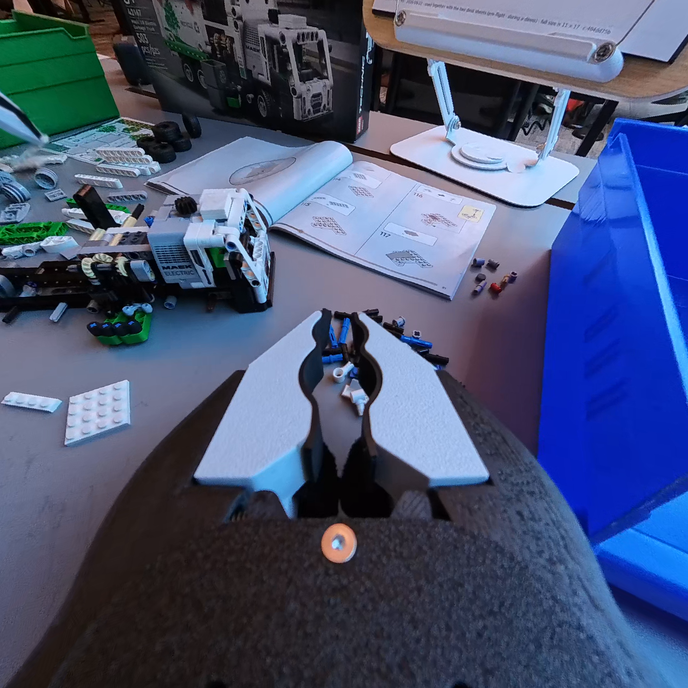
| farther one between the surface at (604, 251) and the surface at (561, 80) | The surface at (561, 80) |
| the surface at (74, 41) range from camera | 395mm |
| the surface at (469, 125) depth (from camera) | 1105mm |
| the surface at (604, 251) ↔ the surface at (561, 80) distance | 198mm |
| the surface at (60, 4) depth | 4499mm |
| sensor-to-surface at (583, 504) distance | 112mm |
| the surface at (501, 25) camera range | 259mm |
